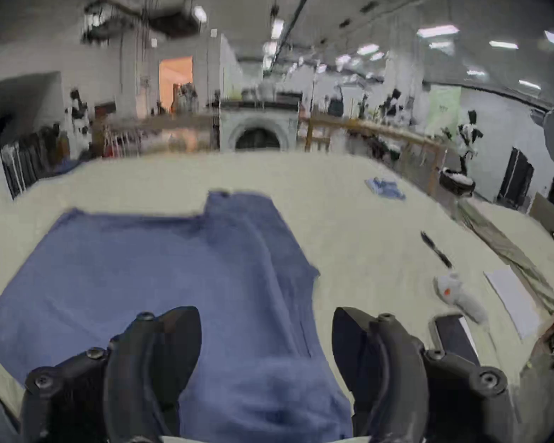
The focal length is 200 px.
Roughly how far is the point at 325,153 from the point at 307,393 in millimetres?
1072

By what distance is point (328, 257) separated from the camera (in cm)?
36.1

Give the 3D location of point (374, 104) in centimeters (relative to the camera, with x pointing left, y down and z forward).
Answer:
(-337.8, -395.4, 559.9)

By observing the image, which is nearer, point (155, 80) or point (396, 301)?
point (396, 301)

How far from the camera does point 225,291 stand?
11.35 inches

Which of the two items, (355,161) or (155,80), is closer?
(355,161)

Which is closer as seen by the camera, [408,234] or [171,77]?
[408,234]

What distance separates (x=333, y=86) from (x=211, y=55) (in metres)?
4.57

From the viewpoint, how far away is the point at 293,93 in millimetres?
6687

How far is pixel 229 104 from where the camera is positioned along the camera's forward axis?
1.28 meters

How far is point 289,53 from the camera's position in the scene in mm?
5810

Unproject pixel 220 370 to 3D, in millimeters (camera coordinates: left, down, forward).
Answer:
(65, 177, 190)

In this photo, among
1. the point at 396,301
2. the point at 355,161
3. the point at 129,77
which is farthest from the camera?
the point at 129,77

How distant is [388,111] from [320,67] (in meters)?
4.34

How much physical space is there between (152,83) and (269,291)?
7.23m

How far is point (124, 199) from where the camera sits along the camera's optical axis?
0.49 metres

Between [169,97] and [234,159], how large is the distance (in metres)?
6.37

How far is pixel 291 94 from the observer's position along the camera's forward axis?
6694mm

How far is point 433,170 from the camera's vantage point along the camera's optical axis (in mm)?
1837

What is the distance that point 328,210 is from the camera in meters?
0.51

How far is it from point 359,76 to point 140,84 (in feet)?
25.10

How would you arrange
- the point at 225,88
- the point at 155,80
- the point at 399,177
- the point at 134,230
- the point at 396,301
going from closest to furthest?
the point at 396,301, the point at 134,230, the point at 399,177, the point at 155,80, the point at 225,88

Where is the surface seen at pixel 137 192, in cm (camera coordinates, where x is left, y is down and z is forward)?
(43.9, -9.3, 53.2)
